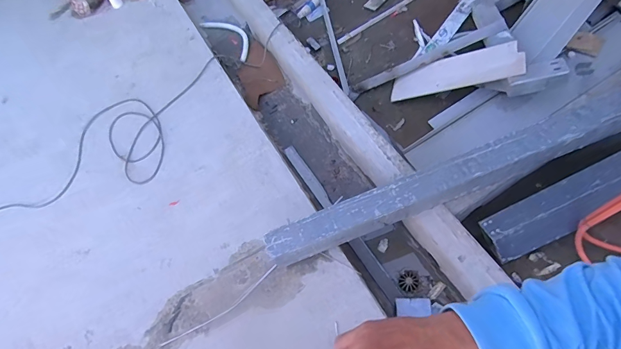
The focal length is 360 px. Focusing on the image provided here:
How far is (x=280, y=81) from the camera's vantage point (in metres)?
2.02

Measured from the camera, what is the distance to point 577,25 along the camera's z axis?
1537 millimetres

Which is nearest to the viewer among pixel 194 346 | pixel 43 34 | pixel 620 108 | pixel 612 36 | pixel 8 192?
pixel 620 108

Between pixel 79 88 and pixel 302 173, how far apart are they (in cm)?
143.9

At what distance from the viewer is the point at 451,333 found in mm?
276

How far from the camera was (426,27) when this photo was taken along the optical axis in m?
1.91

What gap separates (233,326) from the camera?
138.8 centimetres

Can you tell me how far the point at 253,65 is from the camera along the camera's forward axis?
6.808 ft

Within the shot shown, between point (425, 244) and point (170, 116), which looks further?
point (170, 116)

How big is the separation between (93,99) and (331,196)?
4.821 ft

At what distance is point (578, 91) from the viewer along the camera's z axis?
1.57 m

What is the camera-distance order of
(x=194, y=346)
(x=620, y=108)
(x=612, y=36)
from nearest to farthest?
(x=620, y=108)
(x=194, y=346)
(x=612, y=36)

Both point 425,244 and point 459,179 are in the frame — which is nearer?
point 459,179

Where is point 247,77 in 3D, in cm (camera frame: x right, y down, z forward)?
(-36.3, -55.4, 205.9)

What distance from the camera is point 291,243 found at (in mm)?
1274

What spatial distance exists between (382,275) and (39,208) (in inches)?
67.01

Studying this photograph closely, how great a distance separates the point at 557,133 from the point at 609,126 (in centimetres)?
19.8

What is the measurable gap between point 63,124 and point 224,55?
0.98m

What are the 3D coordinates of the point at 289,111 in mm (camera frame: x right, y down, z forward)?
(-113, -339, 1943)

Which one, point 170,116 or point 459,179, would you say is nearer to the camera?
point 459,179

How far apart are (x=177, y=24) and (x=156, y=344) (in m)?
1.69

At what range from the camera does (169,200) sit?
168.9cm

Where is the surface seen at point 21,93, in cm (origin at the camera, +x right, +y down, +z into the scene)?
(-174.8, -49.1, 216.9)
